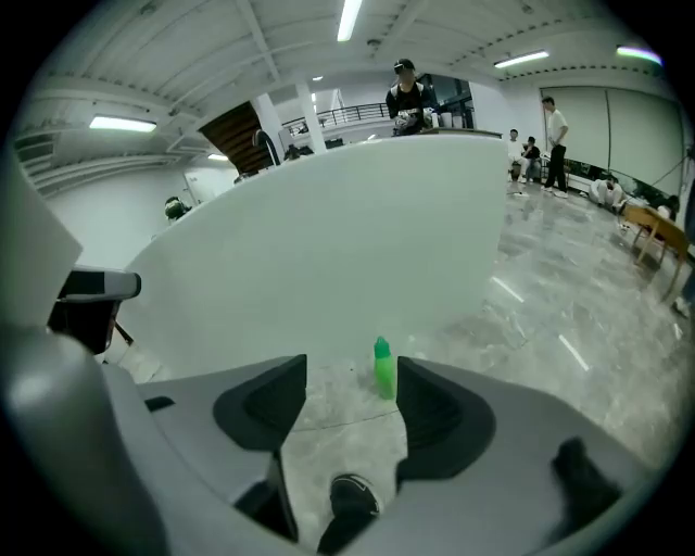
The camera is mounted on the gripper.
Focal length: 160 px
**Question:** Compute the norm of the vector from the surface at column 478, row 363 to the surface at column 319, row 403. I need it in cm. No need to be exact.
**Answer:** 51

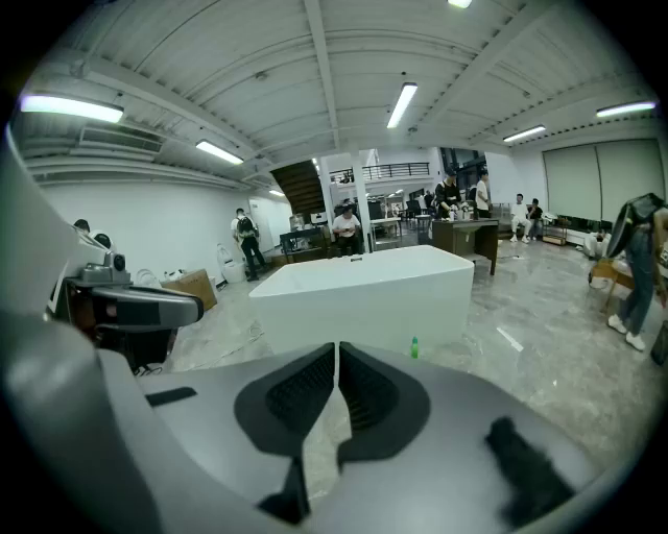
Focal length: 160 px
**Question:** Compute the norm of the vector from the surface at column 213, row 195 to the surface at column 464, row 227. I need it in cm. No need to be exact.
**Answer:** 517

